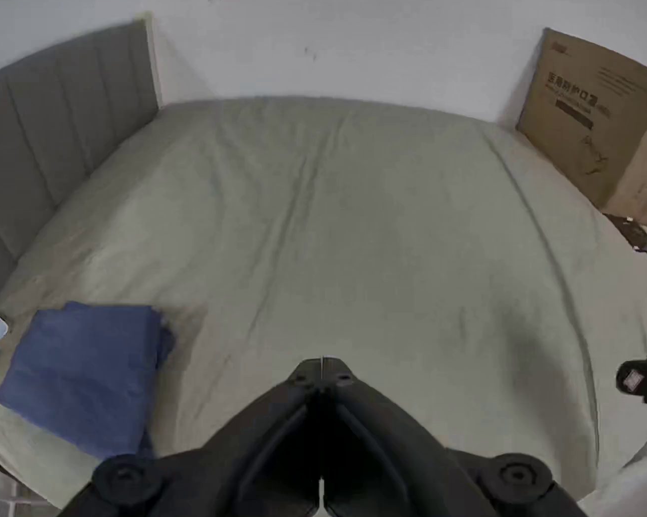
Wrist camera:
From where this photo was taken, how far away is the point at (385, 263)?
Options: 40.3 centimetres | 61.2 centimetres
40.3 centimetres
Which is nearest the camera out of the point at (200, 422) and the point at (453, 237)?
Options: the point at (453, 237) | the point at (200, 422)
the point at (200, 422)
I want to know how far the point at (349, 49) is from the camera.
Options: 41.3 centimetres | 20.9 centimetres | 81.5 centimetres | 10.6 centimetres
81.5 centimetres
What's the z-distance of the point at (540, 428) from the camera?
Options: 36.0 centimetres | 23.6 centimetres
23.6 centimetres
How far does the point at (453, 237) sit from the point at (349, 49)?
Options: 173.0 centimetres | 79.0 centimetres
79.0 centimetres
Report the depth value at the point at (257, 439).
Options: 6.4 centimetres | 3.6 centimetres
6.4 centimetres
What's the straight distance from the point at (257, 439) over to the point at (540, 428)?
Options: 54.4 centimetres | 36.1 centimetres | 23.9 centimetres | 15.9 centimetres
36.1 centimetres
distance camera the point at (70, 232)
Options: 40.4 centimetres | 8.7 centimetres | 14.5 centimetres | 24.2 centimetres
40.4 centimetres
